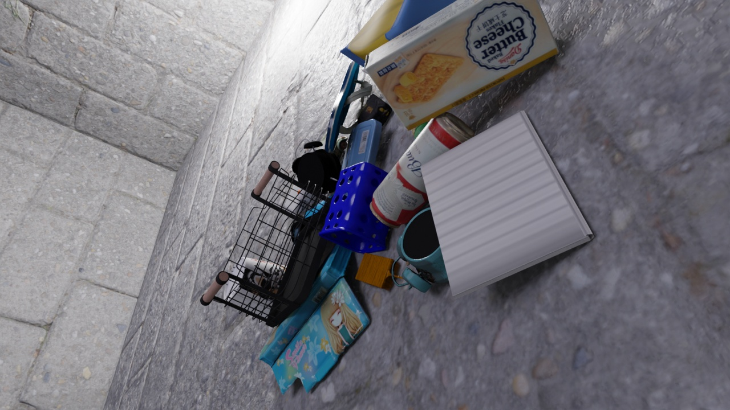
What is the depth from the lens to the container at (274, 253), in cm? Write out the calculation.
Edges: (275, 160), (204, 306)
Physical span across the view ≈ 26.9 cm
Span in the image = √((275 − 204)² + (306 − 160)²) = 162 px
Focal length ≈ 520 px
Depth = focal length × physical span / span in the image = 520 × 26.9 / 162 = 86.3 cm
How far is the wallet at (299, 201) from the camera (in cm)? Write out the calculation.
Edges: (283, 189), (306, 211)
Physical span across the view ≈ 7.0 cm
Span in the image = √((306 − 283)² + (211 − 189)²) = 32 px
Depth = focal length × physical span / span in the image = 520 × 7.0 / 32 = 113.8 cm
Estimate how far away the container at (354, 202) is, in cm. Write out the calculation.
Edges: (363, 162), (363, 253)
Physical span across the view ≈ 14.1 cm
Span in the image = 253 − 162 = 91 px
Depth = focal length × physical span / span in the image = 520 × 14.1 / 91 = 80.6 cm
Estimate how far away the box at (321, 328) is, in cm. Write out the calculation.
Edges: (350, 251), (267, 363)
Physical span across the view ≈ 22.2 cm
Span in the image = √((350 − 267)² + (363 − 251)²) = 139 px
Depth = focal length × physical span / span in the image = 520 × 22.2 / 139 = 83.1 cm
